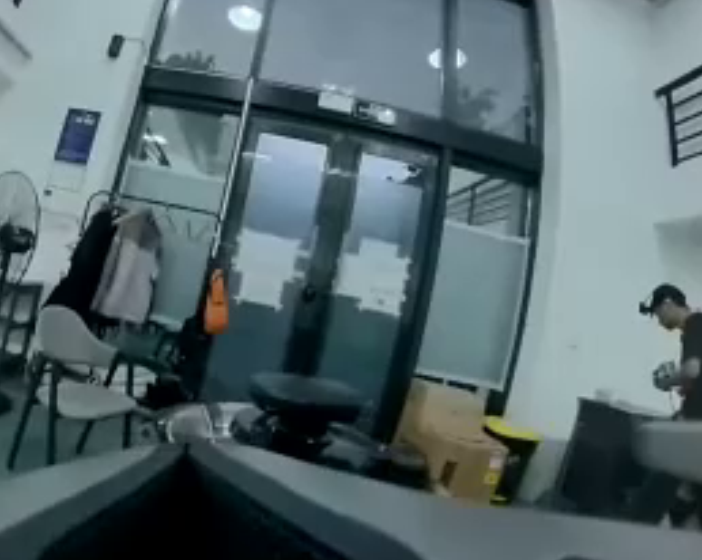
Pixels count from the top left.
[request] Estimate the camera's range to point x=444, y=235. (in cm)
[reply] That's 354.3 centimetres.
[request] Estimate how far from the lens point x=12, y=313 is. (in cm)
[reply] Approximately 208.9 centimetres.
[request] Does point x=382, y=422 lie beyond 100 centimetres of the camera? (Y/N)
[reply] Y
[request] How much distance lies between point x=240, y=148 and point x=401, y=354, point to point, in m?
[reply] About 2.054 metres apart.
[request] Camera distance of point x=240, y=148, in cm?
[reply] About 303.7 centimetres from the camera.
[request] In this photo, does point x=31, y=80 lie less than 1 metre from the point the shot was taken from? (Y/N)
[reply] N
